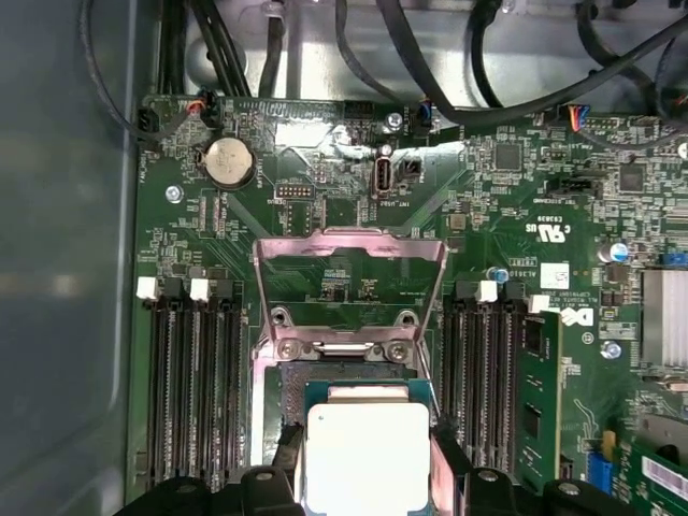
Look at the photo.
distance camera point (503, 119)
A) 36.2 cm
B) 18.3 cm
B
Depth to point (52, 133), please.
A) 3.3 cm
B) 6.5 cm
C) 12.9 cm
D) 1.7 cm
C
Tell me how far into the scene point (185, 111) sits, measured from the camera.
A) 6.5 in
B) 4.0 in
A
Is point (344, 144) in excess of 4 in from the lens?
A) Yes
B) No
A
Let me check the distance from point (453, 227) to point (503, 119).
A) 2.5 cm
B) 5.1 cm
B
